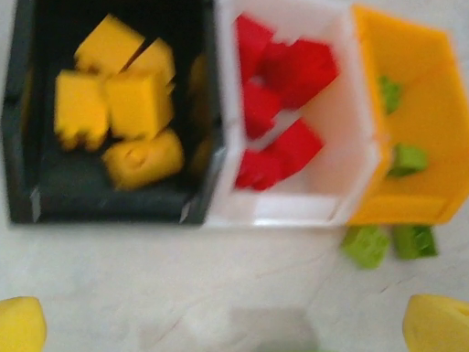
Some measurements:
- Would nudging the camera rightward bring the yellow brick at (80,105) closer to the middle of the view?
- No
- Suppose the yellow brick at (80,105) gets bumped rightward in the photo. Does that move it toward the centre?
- Yes
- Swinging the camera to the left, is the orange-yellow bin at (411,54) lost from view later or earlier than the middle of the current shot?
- Earlier
